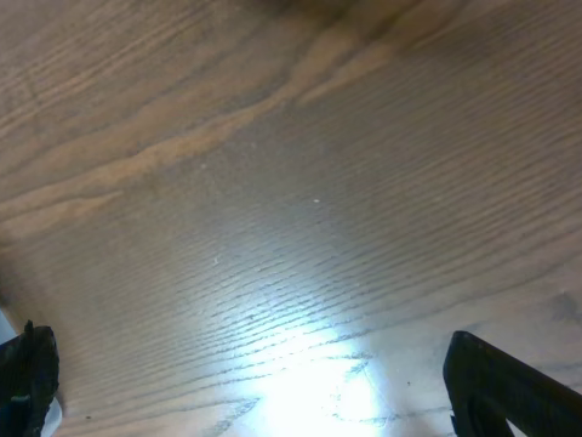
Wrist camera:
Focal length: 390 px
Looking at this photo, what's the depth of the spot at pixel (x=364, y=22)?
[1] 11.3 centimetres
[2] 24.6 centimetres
[2]
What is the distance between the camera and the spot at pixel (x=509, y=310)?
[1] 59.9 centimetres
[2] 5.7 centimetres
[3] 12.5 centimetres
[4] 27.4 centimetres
[4]
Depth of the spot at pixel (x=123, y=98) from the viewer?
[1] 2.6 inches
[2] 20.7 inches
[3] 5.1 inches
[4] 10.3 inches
[4]
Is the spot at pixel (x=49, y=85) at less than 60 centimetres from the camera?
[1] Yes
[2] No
[1]
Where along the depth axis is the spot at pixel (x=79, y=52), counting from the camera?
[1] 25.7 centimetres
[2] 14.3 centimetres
[1]
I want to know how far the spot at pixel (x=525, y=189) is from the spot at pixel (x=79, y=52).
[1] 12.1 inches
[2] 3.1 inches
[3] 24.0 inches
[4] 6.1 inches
[1]
